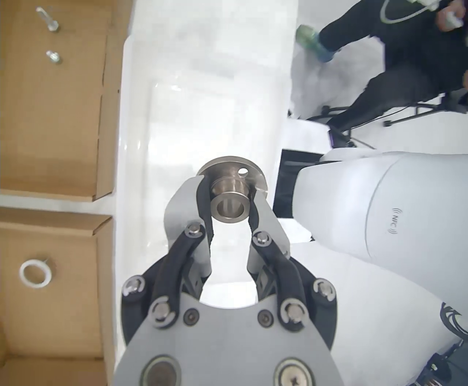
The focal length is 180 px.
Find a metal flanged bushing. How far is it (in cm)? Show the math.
Pixel: (233, 177)
Opposite edges: (224, 157), (246, 218)
Apparent span = √((246 - 224)² + (218 - 157)²) = 65 px
True span ≈ 4.9 cm
Depth = focal length × true span / apparent span = 180 × 4.9 / 65 = 13.6 cm
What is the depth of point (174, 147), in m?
0.289
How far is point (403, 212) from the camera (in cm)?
22.7
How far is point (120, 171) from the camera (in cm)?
27.4
